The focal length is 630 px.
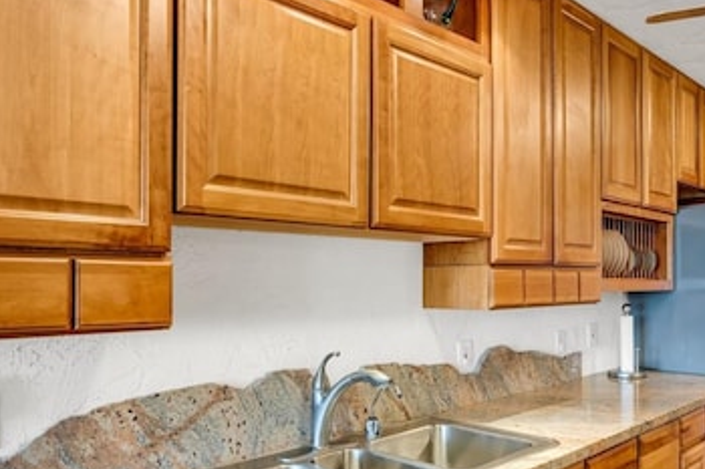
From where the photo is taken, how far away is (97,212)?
1.22m

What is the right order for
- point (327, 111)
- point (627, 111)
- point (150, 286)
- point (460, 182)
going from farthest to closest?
point (627, 111) > point (460, 182) > point (327, 111) > point (150, 286)

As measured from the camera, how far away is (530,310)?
2.69 metres

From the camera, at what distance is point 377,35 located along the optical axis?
1.71m

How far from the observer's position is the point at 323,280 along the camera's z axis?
1978 millimetres

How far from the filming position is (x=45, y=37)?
46.9 inches

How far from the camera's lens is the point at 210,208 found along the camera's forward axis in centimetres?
138

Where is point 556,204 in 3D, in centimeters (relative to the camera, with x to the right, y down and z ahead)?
(77, -11, 227)

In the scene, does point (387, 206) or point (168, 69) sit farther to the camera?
point (387, 206)

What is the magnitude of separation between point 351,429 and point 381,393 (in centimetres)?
17

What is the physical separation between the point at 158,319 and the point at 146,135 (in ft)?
1.16

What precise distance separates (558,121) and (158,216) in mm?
1576

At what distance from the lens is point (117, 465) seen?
4.96 feet

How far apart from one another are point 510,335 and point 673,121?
4.72 feet

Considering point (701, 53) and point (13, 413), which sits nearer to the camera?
point (13, 413)

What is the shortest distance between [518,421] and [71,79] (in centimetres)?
165

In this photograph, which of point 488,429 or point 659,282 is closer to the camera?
point 488,429

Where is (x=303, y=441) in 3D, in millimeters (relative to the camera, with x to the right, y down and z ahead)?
(-137, 608, 1823)

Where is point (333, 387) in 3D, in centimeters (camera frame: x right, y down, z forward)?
(-5, 46, 185)

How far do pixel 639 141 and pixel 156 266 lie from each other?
7.58 feet

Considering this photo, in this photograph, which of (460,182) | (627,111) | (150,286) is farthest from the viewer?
(627,111)

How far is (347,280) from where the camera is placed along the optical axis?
2.04 m

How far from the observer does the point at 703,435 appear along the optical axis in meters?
2.44
